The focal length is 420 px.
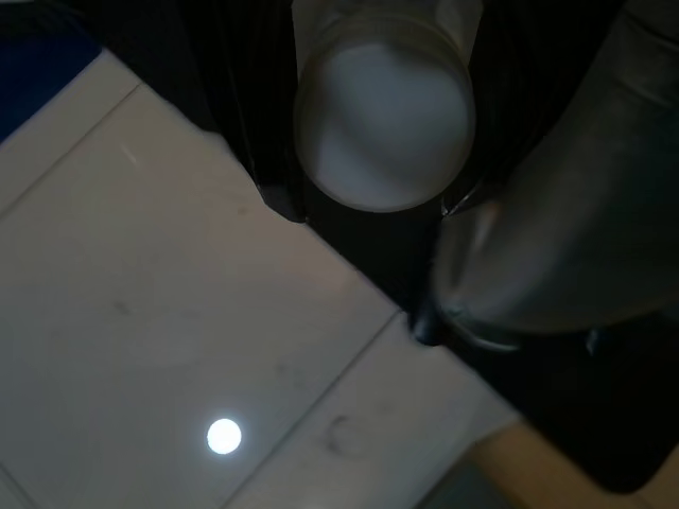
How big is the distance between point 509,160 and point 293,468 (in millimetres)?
596

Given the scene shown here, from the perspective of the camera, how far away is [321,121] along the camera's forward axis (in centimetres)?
8.1

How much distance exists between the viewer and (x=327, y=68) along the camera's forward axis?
0.247 ft

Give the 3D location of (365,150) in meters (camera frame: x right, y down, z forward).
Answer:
(0.005, -0.022, 0.084)

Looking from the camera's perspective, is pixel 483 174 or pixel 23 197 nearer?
pixel 483 174

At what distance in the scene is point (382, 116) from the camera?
0.079m

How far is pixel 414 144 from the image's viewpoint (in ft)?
0.270

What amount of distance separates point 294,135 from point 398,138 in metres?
0.021

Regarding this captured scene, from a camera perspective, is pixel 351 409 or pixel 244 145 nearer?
pixel 244 145

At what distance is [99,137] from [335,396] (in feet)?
1.800

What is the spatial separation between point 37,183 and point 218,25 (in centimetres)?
77.1

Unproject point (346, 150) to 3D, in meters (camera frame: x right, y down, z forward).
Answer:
(0.001, -0.022, 0.084)

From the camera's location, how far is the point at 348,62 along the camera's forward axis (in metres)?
0.074

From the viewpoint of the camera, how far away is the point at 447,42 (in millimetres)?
74

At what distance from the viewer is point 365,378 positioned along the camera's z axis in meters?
0.603

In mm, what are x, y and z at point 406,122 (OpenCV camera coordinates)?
(13, -26, 80)

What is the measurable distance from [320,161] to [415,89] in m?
0.023

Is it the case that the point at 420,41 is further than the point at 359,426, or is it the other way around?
the point at 359,426

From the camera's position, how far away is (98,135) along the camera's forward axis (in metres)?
0.668

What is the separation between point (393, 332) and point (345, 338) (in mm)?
69

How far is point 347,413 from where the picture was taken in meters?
0.594
